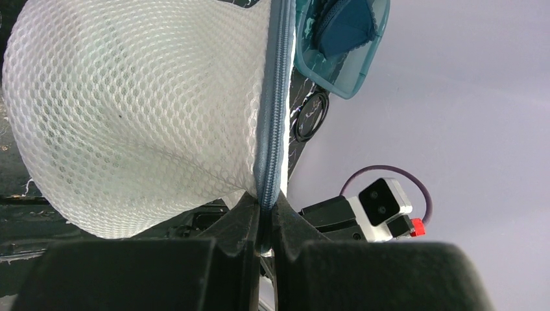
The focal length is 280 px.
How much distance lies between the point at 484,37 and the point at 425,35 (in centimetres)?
12.9

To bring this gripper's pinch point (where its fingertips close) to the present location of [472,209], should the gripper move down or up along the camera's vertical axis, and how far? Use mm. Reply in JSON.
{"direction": "down", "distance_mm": 99}

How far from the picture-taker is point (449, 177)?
65.9cm

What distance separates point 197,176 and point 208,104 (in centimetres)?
3.6

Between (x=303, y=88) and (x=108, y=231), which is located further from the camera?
(x=303, y=88)

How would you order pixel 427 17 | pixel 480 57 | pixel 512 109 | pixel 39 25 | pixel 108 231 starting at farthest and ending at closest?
pixel 427 17, pixel 480 57, pixel 512 109, pixel 108 231, pixel 39 25

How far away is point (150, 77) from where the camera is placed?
0.124m

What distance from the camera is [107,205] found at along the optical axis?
14.4 centimetres

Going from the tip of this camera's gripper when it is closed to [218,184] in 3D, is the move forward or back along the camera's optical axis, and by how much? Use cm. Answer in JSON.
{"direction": "back", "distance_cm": 1.9}

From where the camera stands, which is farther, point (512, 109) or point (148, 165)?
point (512, 109)

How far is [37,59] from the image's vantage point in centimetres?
12.7

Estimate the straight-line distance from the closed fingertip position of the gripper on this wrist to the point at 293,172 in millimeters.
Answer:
713

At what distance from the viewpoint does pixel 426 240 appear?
0.661m

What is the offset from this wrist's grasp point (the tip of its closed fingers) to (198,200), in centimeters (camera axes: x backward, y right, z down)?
(0.6, -3.4, 0.4)

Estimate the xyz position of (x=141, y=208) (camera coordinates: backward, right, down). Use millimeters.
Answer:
(-148, -68, 27)

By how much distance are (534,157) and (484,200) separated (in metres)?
0.131

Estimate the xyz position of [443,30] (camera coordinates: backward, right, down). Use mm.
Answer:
(-719, 452, -333)

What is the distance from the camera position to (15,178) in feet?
0.930

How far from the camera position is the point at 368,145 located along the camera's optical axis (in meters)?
0.765

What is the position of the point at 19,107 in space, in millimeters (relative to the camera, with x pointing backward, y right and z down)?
(-125, -113, -23)

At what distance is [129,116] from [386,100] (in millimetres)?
755

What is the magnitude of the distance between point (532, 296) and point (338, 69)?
2.103ft

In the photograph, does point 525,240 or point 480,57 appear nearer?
point 525,240

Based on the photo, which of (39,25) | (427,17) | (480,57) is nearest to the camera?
(39,25)

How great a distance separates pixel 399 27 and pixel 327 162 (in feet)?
1.399

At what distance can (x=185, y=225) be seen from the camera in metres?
0.533

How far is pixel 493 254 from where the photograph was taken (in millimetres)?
597
